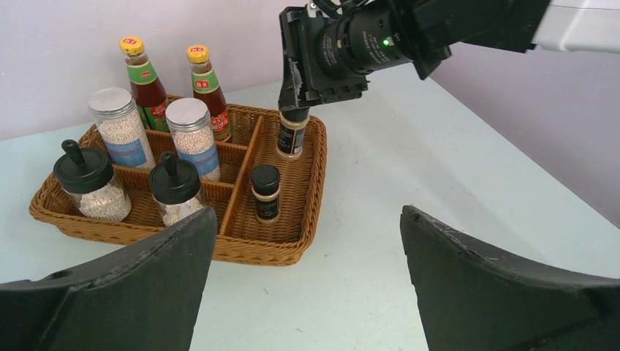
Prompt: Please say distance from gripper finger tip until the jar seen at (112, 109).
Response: Estimated at 402mm.

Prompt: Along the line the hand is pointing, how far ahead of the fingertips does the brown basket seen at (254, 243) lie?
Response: Estimated 119mm.

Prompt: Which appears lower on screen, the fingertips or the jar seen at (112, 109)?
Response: In the image, the fingertips appear lower than the jar seen at (112, 109).

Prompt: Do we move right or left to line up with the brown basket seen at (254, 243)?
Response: From what I can see, left.

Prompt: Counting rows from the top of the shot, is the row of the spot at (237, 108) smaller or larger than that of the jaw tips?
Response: The row number is smaller for the spot at (237, 108).

